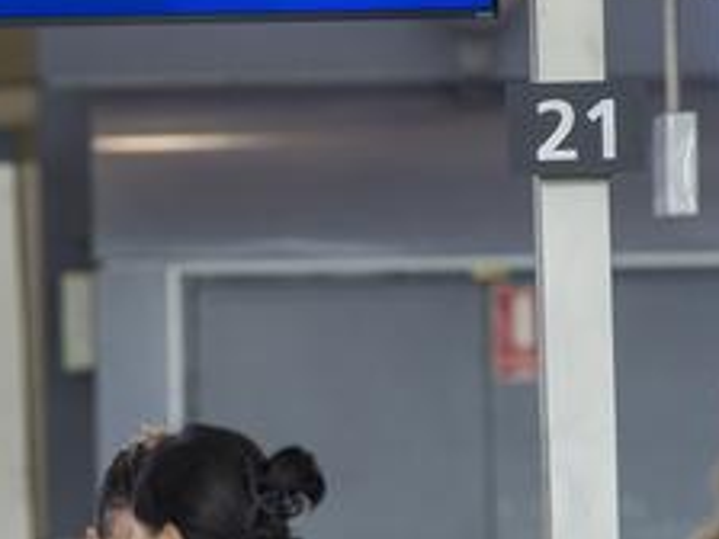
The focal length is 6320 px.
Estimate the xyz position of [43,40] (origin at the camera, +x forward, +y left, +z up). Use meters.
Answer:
(17.59, 0.88, 0.64)

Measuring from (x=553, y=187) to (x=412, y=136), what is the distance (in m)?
6.87

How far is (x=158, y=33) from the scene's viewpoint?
693 inches

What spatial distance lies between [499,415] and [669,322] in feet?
1.76

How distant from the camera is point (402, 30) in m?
17.8

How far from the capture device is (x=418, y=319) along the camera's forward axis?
1749cm

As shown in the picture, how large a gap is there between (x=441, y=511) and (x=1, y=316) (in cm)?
211

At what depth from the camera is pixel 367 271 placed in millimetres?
17505

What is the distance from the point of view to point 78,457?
1827 cm

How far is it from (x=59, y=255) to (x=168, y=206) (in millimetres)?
690

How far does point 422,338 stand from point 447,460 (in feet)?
1.18

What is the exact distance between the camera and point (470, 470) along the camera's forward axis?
17366mm

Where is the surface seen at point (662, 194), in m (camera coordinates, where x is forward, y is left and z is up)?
(11.09, -0.53, 0.13)

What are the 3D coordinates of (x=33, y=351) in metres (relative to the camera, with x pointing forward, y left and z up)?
(18.74, 0.97, -0.24)

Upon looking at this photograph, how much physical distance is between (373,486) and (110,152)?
3.95 ft

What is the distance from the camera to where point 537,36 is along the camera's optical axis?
35.3ft

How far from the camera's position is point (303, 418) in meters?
17.4

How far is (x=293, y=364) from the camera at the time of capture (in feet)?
57.1
